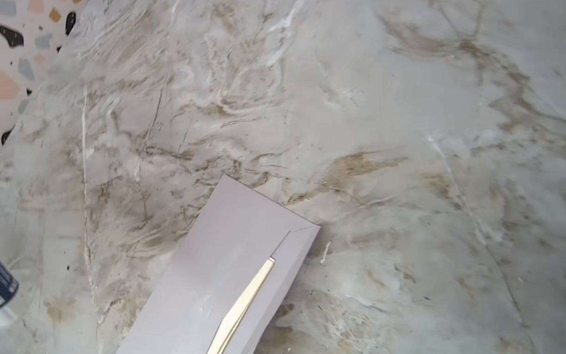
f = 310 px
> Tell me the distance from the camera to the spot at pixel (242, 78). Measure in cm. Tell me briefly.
The spot at pixel (242, 78) sits 36.5cm from the camera.
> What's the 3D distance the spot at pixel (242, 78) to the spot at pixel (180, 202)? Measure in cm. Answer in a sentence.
As the crow flies, the spot at pixel (242, 78) to the spot at pixel (180, 202) is 15.1cm.
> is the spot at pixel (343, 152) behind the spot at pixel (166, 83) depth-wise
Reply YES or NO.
NO
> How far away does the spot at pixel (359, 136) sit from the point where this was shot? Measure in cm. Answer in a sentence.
The spot at pixel (359, 136) lies at roughly 29.1cm from the camera.
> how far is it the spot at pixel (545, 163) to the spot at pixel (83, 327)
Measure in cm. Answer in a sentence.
The actual distance between the spot at pixel (545, 163) and the spot at pixel (83, 327) is close to 42.7cm.
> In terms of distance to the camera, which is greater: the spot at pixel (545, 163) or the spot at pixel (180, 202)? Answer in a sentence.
Of the spot at pixel (545, 163) and the spot at pixel (180, 202), the camera is farther from the spot at pixel (180, 202).
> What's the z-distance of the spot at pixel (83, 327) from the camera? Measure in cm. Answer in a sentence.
The spot at pixel (83, 327) lies at roughly 30.0cm from the camera.
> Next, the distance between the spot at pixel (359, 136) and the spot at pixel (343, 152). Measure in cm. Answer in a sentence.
Taking depth into account, the spot at pixel (359, 136) and the spot at pixel (343, 152) are 1.8cm apart.
